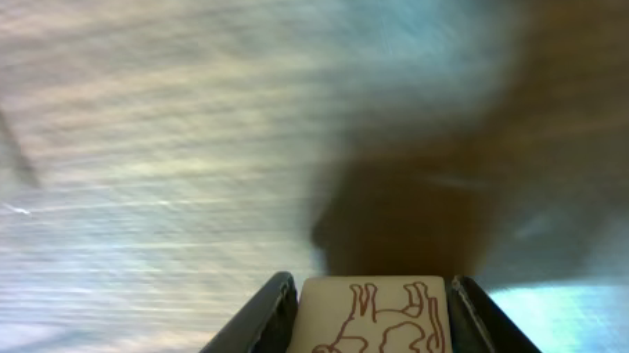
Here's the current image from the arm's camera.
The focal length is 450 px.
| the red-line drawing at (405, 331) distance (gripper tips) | 0.014 m |
